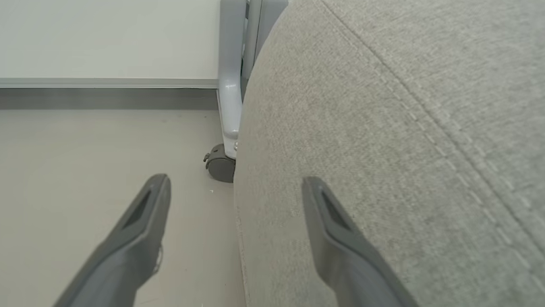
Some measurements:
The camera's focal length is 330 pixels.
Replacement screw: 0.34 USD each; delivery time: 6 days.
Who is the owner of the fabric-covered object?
The photograph cannot tell.

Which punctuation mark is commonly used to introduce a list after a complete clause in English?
A colon

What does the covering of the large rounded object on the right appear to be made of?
Woven grey fabric

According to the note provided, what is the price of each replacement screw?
Each replacement screw costs 0.34 USD.

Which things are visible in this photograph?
The photograph shows two dark gripper fingers, a large grey fabric-covered object, a caster wheel, a pale grey post, a white panel and a light grey floor.

How far does the grey-white post located at (x=229, y=50) sit from the spot located at (x=465, y=152)? Give it in inches.
Approximately 19.6 inches.

